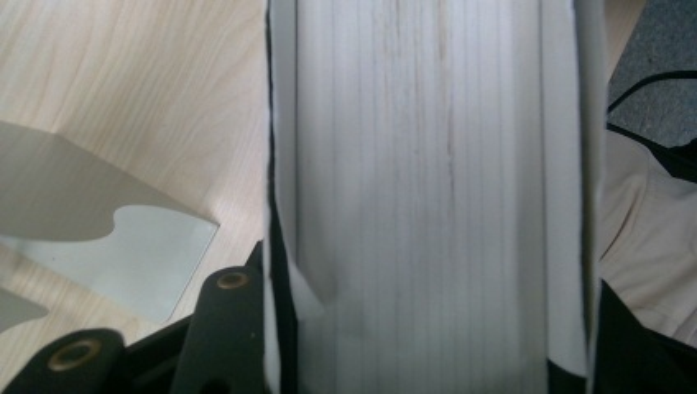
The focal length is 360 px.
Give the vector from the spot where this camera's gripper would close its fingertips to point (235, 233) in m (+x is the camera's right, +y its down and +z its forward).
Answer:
(-0.091, 0.019, 0.144)

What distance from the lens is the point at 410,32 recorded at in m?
0.065

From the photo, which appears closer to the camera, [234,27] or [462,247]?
[462,247]

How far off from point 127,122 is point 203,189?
0.073 m

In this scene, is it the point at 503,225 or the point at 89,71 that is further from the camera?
the point at 89,71

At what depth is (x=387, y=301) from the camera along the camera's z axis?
6.6 centimetres

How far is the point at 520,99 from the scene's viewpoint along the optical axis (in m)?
0.064

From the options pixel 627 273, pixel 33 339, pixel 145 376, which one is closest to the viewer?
pixel 145 376

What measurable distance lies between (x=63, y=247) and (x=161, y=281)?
0.075 metres

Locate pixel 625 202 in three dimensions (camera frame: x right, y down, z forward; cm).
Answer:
(25.3, 0.5, 32.3)

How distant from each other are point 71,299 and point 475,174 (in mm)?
302

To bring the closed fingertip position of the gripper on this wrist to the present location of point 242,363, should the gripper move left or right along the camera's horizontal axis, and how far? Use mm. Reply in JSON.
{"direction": "left", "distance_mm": 26}

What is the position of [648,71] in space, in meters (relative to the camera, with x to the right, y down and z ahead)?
(0.820, -0.346, 0.970)

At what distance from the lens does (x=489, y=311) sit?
6.5cm

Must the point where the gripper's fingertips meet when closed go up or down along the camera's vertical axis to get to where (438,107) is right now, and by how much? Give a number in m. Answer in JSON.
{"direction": "up", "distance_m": 0.024}

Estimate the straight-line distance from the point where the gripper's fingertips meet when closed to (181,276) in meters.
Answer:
0.199

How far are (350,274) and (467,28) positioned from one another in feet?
0.164

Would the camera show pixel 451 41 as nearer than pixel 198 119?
Yes

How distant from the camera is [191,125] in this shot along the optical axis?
257 millimetres

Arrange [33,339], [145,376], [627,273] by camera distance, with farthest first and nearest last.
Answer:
[627,273] > [33,339] > [145,376]

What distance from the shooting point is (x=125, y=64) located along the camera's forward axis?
0.841 feet

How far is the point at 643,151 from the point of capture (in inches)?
13.90

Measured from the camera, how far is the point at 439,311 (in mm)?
65

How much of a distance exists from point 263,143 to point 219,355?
0.217m

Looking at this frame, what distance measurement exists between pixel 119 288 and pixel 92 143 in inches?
4.17

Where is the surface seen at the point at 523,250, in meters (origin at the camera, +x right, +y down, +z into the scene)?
(0.032, 0.010, 0.064)

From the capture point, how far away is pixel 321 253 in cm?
6.7
